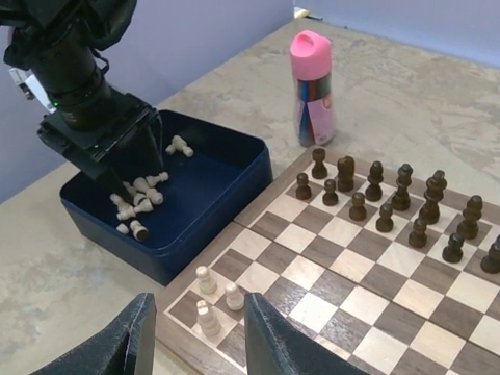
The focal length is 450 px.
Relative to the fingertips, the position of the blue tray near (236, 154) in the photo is higher.
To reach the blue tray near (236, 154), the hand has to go right.
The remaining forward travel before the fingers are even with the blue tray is 349 mm.
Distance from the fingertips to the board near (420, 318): 270 mm.
